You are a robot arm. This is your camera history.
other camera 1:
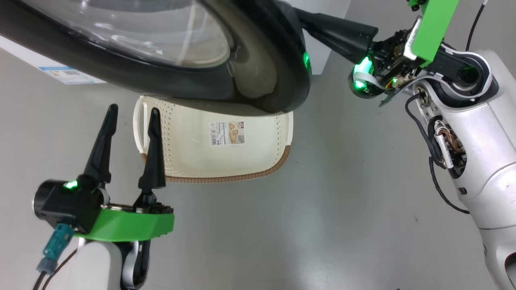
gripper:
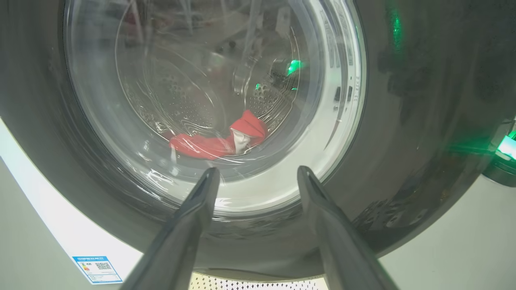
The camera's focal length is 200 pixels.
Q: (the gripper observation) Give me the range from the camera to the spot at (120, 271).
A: approximately 39.9 centimeters
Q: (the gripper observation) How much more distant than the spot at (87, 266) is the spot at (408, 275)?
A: approximately 10.2 centimeters
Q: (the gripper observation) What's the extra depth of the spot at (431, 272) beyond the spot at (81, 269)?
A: approximately 10.3 centimeters
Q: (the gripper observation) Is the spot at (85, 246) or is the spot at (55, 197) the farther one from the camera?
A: the spot at (85, 246)
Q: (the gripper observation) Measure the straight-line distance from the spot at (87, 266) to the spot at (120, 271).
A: approximately 6.3 centimeters
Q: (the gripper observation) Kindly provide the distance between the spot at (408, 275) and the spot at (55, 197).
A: approximately 77.2 centimeters
